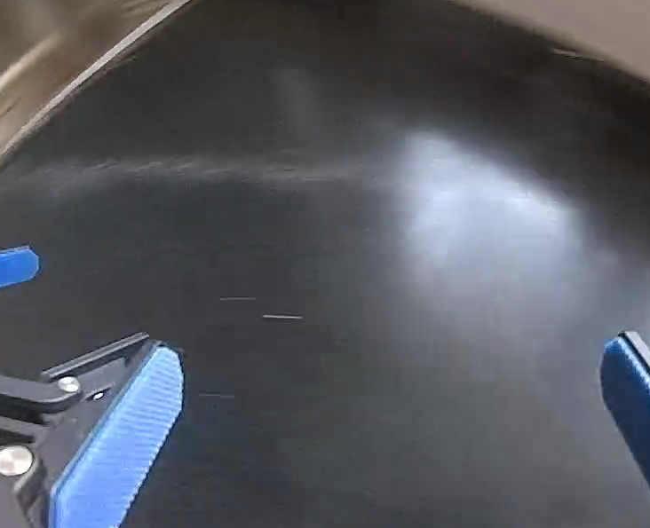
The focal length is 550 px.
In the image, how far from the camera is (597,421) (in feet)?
0.941

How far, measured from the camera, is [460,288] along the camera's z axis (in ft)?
1.126

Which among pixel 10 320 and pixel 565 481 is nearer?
pixel 565 481

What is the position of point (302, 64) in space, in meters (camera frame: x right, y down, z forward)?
(-0.023, -0.177, 0.466)

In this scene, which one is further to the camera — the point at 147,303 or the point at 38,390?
the point at 147,303

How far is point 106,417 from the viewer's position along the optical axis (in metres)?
0.093

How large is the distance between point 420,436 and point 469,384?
0.043 meters

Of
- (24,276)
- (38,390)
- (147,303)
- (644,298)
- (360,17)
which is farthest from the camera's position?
(360,17)

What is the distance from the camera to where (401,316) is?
1.121ft

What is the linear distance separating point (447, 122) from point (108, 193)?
28.4cm

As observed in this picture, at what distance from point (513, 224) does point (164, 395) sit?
0.299 m

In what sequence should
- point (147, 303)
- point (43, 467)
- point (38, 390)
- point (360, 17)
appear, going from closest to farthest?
point (43, 467), point (38, 390), point (147, 303), point (360, 17)

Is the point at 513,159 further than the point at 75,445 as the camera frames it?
Yes

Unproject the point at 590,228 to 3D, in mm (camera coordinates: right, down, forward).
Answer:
(182, -22, 345)

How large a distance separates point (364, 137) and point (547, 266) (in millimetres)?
171

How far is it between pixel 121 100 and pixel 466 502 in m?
0.449

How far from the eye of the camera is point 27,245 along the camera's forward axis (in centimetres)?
42.2

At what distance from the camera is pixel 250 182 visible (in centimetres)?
41.2

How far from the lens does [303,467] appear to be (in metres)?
0.308

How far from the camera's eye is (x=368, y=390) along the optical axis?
324mm

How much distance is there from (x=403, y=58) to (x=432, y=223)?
173 millimetres

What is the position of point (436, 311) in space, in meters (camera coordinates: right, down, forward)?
(0.070, 0.031, 0.339)

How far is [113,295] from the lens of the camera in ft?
1.259
